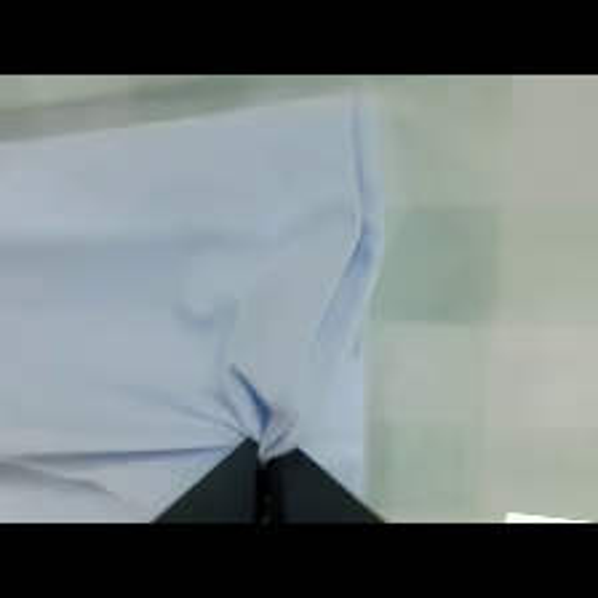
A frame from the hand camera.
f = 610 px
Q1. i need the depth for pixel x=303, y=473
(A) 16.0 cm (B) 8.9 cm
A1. (A) 16.0 cm

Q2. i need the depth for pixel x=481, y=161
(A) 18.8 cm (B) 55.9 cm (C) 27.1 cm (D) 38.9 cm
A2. (A) 18.8 cm

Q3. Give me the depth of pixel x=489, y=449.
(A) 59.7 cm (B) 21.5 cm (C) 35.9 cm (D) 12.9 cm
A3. (B) 21.5 cm

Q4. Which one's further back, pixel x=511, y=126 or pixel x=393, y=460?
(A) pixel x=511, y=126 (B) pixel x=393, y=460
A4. (B) pixel x=393, y=460

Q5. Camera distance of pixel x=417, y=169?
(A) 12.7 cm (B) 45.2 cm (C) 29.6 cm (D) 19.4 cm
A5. (D) 19.4 cm

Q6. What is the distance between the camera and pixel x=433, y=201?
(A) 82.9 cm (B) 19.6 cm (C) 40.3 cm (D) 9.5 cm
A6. (B) 19.6 cm

